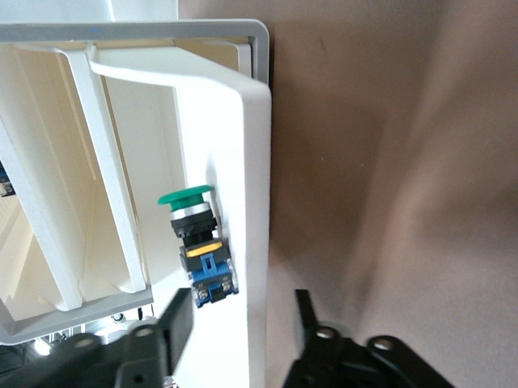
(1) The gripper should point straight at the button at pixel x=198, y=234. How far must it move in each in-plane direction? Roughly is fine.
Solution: Getting the TCP in line with the button at pixel x=198, y=234 takes 3 centimeters to the left and 3 centimeters up.
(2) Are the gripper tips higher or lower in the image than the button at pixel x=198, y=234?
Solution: The gripper tips are lower in the image.
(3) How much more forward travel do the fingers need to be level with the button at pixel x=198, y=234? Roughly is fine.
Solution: The button at pixel x=198, y=234 lies ahead of the gripper tips, along the gripper axis, by 5 centimeters.
